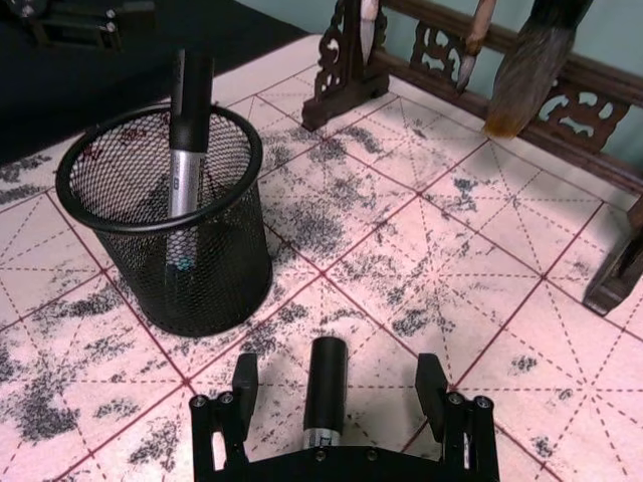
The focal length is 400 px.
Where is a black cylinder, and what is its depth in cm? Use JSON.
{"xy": [329, 356], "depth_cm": 19.8}
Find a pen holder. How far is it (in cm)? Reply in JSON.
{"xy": [113, 178], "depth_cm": 21.2}
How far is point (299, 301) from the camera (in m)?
0.24
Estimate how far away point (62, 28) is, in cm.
23.1
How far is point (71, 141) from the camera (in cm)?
33.3
